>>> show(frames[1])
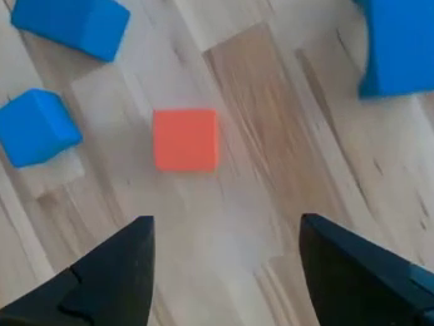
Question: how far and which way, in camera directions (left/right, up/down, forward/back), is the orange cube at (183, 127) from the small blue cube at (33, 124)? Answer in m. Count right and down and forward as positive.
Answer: (0.08, 0.00, -0.01)

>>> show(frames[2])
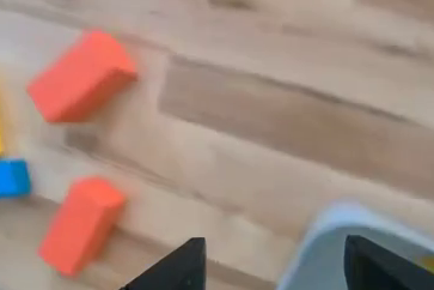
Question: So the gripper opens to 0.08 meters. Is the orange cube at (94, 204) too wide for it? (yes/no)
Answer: No

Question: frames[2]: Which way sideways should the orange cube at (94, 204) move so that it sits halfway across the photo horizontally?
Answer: right

